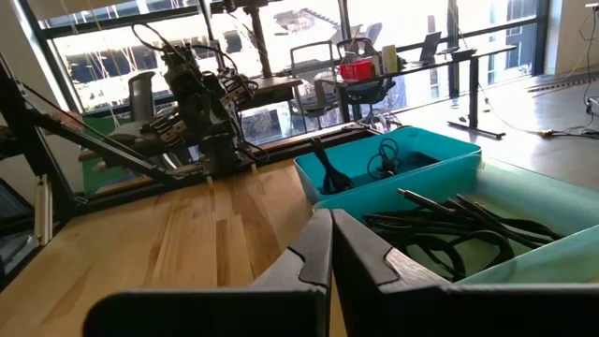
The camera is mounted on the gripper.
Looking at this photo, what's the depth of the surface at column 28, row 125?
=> roughly 611 millimeters
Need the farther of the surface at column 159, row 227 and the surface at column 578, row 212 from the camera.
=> the surface at column 159, row 227
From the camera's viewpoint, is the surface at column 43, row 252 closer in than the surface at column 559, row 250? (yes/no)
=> no
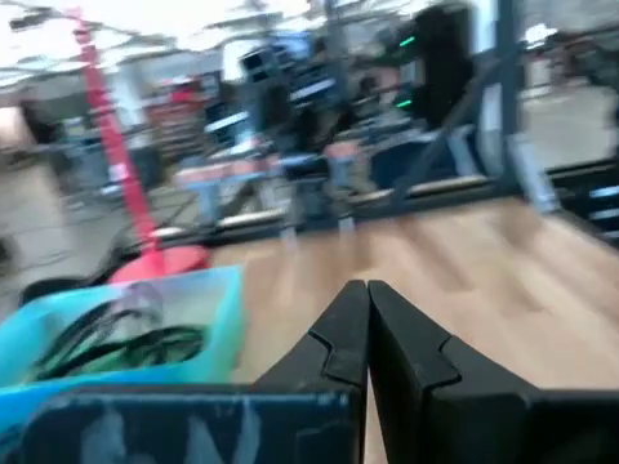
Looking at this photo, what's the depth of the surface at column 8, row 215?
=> roughly 4743 millimeters
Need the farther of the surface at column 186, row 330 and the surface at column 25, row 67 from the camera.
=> the surface at column 25, row 67
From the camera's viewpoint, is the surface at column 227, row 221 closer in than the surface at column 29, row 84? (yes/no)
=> yes
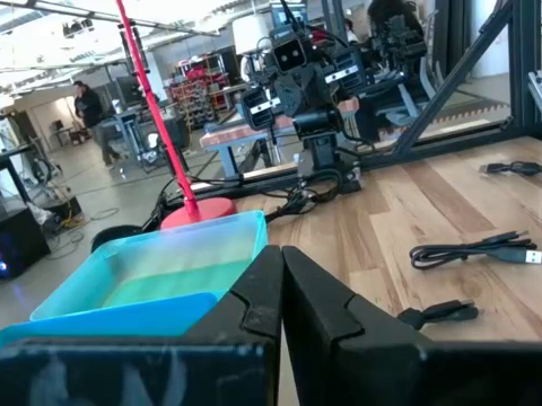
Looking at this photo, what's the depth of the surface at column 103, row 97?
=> roughly 5164 millimeters
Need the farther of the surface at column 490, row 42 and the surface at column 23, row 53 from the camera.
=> the surface at column 23, row 53
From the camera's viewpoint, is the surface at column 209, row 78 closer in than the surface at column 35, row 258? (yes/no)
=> no
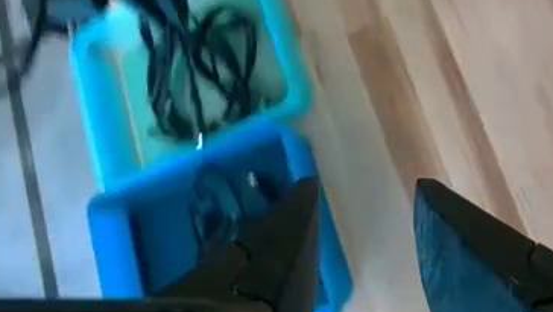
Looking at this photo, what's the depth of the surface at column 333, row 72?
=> roughly 493 millimeters
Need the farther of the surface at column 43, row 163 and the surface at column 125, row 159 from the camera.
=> the surface at column 43, row 163
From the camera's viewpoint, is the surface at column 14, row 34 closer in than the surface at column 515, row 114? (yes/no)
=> no
